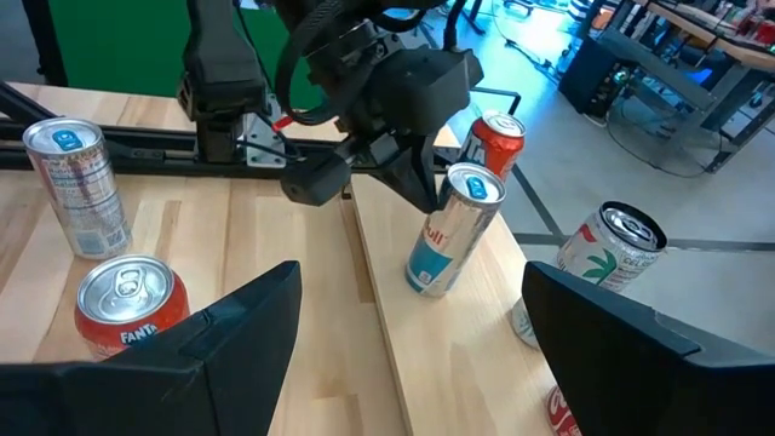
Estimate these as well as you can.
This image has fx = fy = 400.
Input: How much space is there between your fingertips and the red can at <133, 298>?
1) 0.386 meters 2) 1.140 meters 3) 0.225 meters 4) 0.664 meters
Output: 3
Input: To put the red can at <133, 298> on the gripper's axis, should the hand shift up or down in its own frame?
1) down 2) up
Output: 1
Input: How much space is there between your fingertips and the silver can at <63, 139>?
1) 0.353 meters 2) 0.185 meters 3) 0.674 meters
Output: 1
